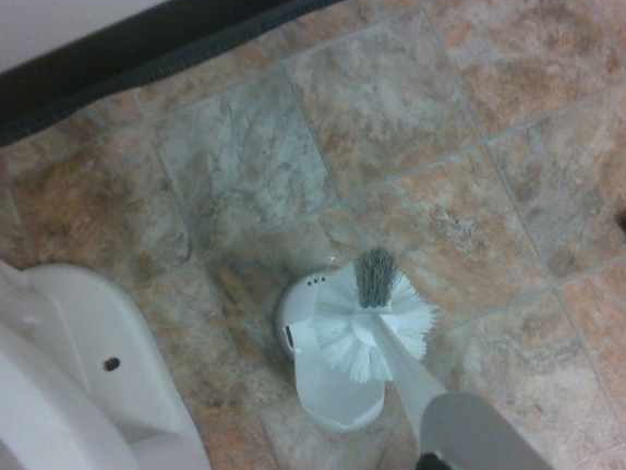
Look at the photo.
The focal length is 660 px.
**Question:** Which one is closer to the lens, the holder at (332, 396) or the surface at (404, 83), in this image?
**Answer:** the holder at (332, 396)

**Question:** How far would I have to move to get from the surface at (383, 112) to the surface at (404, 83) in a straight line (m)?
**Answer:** approx. 0.048 m

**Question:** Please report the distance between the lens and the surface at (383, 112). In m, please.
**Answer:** approx. 0.866 m

